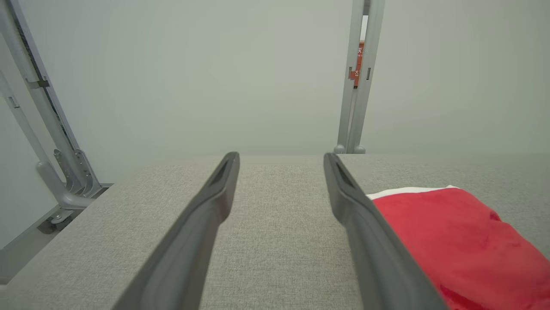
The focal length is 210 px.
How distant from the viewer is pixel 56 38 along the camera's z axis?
594mm

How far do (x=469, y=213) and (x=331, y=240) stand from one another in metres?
0.140

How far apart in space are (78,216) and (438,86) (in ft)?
2.993

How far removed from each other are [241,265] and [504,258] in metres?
0.237

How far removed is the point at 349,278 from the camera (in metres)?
0.202

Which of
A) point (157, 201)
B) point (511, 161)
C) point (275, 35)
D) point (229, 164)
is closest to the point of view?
point (229, 164)

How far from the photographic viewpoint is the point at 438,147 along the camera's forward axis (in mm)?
718

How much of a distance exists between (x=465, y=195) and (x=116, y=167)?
3.370 ft

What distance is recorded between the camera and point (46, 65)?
63.1 centimetres

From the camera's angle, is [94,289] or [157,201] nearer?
[94,289]

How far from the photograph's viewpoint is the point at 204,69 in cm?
63.4

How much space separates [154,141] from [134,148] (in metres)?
0.093

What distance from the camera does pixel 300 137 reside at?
0.731 m

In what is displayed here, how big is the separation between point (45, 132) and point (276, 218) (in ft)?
3.071

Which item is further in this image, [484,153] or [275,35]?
[484,153]

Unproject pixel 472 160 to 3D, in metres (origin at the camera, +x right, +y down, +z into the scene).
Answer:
(0.386, 0.026, 0.402)

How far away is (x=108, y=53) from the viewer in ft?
2.016

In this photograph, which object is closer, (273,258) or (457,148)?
(273,258)

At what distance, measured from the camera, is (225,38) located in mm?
594

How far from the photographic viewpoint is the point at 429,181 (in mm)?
333

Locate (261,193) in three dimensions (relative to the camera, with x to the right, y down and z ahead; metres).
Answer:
(-0.023, 0.070, 0.319)

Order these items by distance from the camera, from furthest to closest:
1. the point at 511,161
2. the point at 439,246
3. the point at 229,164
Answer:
the point at 511,161, the point at 439,246, the point at 229,164

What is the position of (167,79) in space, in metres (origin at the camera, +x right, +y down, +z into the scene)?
(-0.342, -0.213, 0.649)
